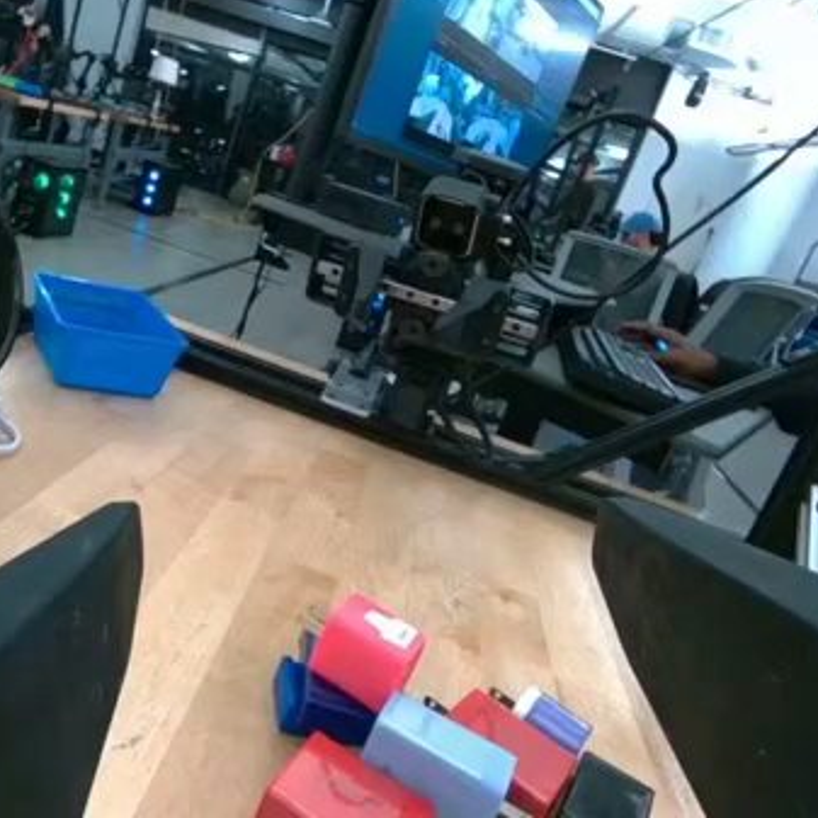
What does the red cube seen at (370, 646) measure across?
approximately 4.0cm
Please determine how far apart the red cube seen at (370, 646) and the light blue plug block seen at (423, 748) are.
approximately 4.4cm
